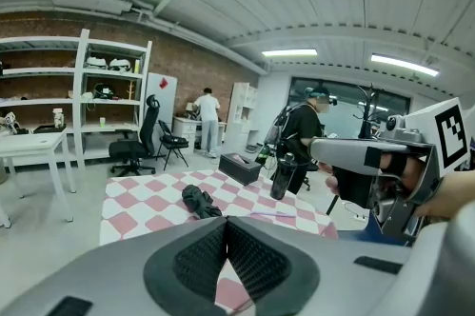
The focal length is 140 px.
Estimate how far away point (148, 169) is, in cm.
216.9
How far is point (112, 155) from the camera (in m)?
1.518
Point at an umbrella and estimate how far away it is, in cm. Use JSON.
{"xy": [201, 202], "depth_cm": 48.5}
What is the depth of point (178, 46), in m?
2.814
